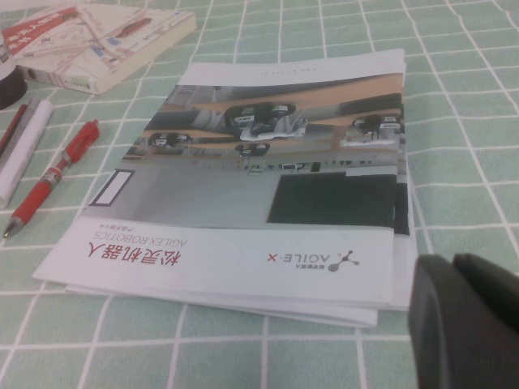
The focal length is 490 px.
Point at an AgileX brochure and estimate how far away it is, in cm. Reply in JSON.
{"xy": [276, 186], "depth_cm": 33.7}
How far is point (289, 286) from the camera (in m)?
0.27
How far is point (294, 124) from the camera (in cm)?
39.2
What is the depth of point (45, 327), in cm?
28.3
